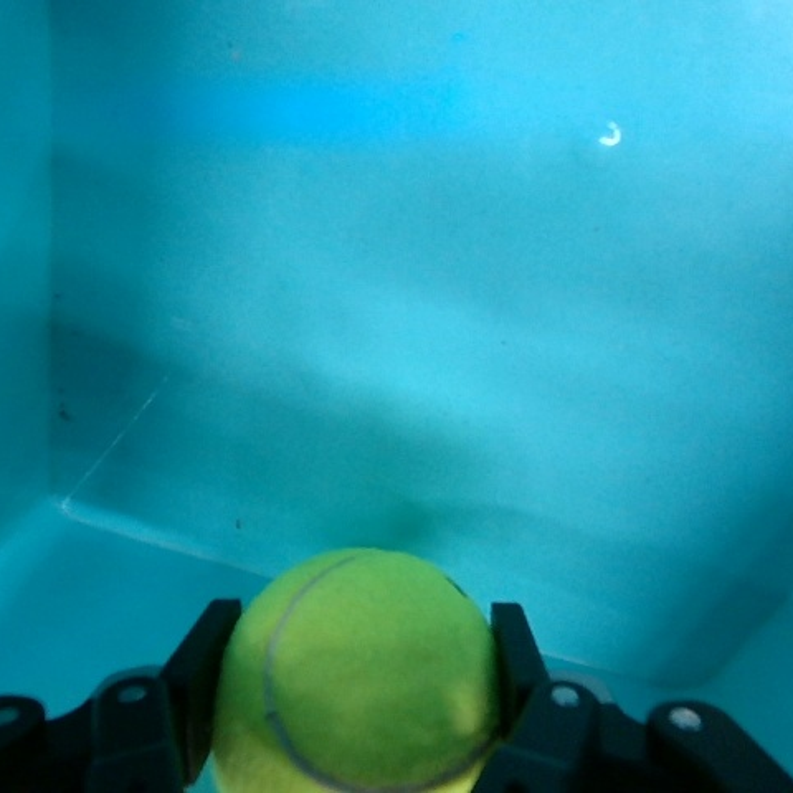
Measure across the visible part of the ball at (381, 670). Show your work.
Physical size ≈ 5.5 cm
Edge pixels: (222, 670), (496, 670)
Size in pixels = 496 − 222 = 274 px
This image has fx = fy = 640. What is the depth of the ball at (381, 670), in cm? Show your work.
Depth = focal length × physical size / size in pixels = 640 × 5.5 / 274 = 12.8 cm
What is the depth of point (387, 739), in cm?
11.6
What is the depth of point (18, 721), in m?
0.104
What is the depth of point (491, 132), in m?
0.132
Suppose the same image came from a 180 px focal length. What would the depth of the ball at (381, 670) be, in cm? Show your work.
Depth = focal length × physical size / size in pixels = 180 × 5.5 / 274 = 3.6 cm
